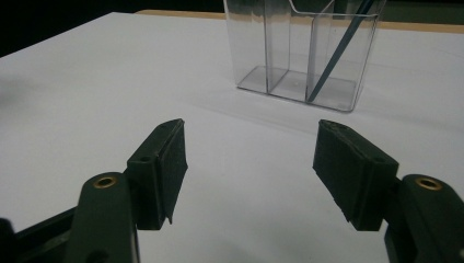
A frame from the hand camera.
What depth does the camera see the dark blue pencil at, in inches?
The distance between the lens and the dark blue pencil is 7.3 inches.
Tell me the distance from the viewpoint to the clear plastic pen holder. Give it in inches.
The depth of the clear plastic pen holder is 7.8 inches.
